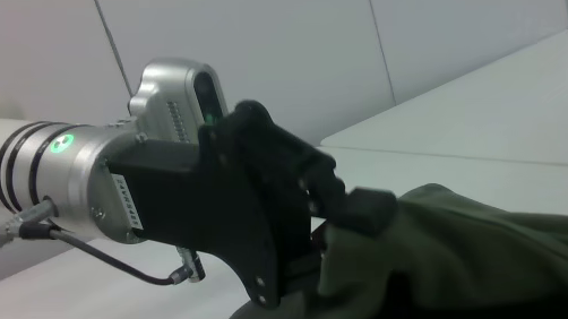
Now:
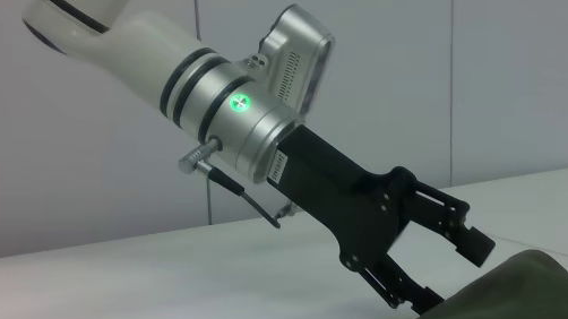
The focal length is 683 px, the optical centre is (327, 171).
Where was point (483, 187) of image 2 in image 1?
[424, 97]
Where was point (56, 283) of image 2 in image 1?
[25, 300]
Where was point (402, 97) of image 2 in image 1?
[325, 31]
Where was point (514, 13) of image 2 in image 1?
out of view
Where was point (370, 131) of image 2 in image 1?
[302, 72]
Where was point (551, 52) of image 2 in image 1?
out of view
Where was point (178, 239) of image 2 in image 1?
hidden
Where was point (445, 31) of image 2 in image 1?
out of view
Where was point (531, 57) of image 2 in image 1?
out of view
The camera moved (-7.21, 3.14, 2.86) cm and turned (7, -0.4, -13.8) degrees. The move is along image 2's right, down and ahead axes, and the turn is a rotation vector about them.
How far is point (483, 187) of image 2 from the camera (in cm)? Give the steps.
Same point in image 1: (424, 97)
Lens distortion: small
With the camera's turn undone = (424, 97) rotated by (-7, 0.4, 13.8) degrees = (433, 206)
Disparity in x = 433 - 483 = -50 px
Pixels from centre = 433 - 327 = 106 px
Depth = (focal length * move right - pixels from centre * move ahead) / disparity = (683 * (-7.21) - 106 * 2.86) / (-50) = (-4924.43 - 303.16) / (-50) = -5227.59 / (-50) = 104.6 cm
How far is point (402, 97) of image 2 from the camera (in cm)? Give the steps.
Same point in image 1: (325, 31)
Lens distortion: small
With the camera's turn undone = (325, 31) rotated by (-7, 0.4, 13.8) degrees = (353, 119)
Disparity in x = 353 - 402 = -49 px
Pixels from centre = 353 - 327 = 26 px
Depth = (focal length * move right - pixels from centre * move ahead) / disparity = (683 * (-7.21) - 26 * 2.86) / (-49) = (-4924.43 - 74.36) / (-49) = -4998.79 / (-49) = 102.0 cm
